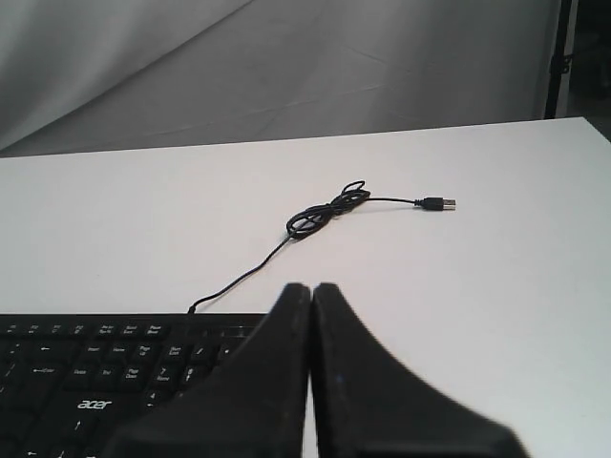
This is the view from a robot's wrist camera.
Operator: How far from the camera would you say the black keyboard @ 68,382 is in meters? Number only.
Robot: 0.323
